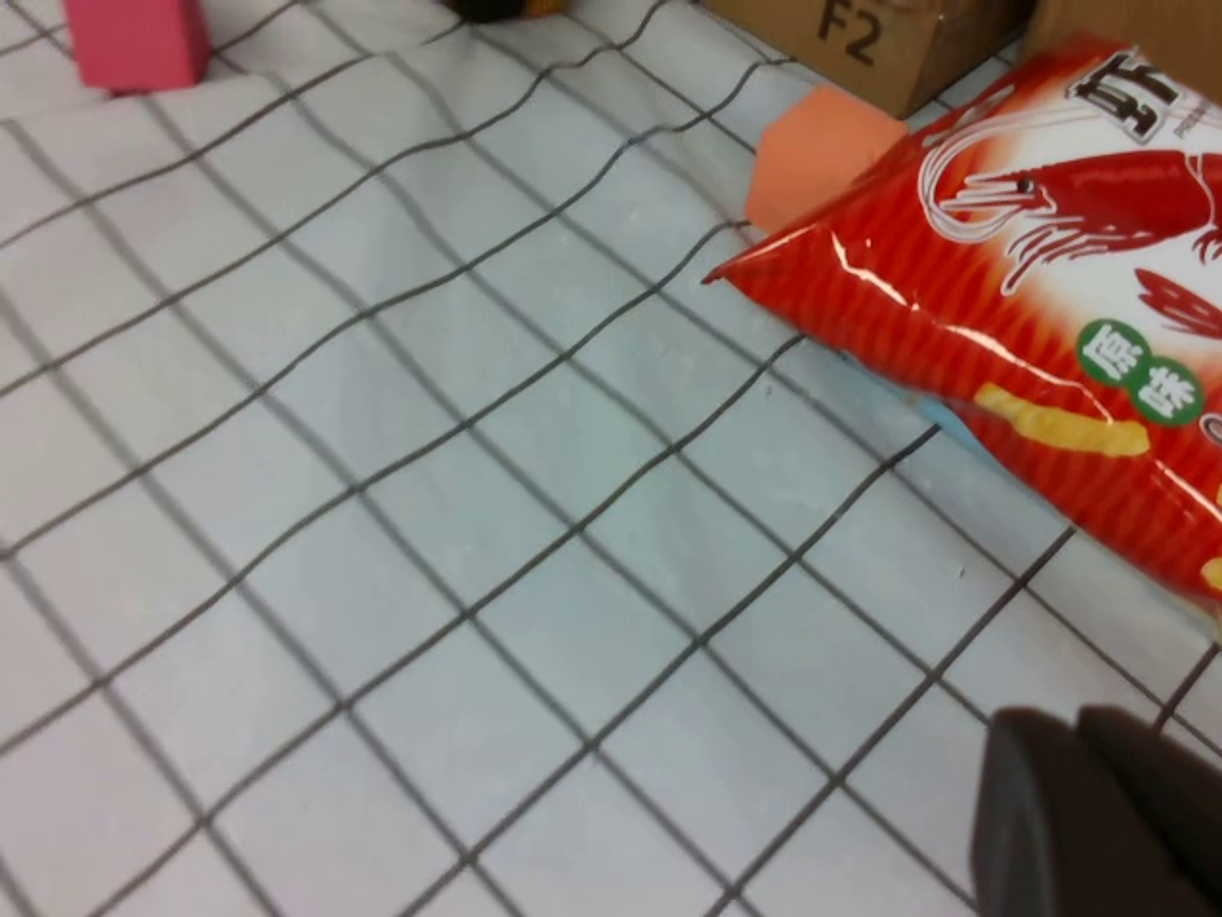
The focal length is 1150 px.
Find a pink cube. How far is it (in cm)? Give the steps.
Position in the image: (134, 46)
Opposite edges: (75, 45), (209, 45)
Size in the image = 209 − 75 = 134 px
True size ≈ 4.5 cm
Depth = focal length × true size / size in the image = 1150 × 4.5 / 134 = 38.6 cm
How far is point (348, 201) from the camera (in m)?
0.383
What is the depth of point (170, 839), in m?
0.272
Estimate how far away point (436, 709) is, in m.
0.294
